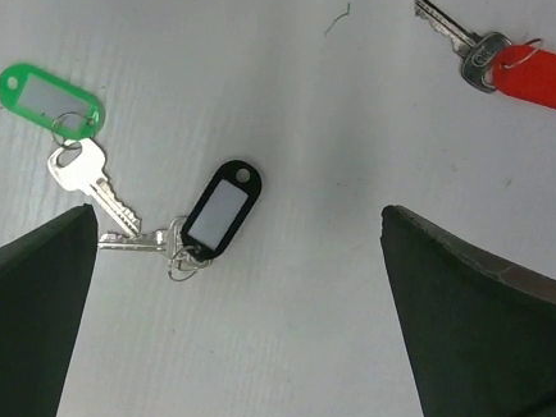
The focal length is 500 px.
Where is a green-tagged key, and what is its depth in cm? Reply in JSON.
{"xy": [37, 96], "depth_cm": 21.9}
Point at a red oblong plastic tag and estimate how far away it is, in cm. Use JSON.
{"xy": [547, 79], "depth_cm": 21.3}
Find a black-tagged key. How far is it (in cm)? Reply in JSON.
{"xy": [232, 192], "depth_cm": 22.1}
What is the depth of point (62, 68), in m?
0.22
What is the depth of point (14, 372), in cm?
9.6
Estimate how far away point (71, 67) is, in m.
0.22
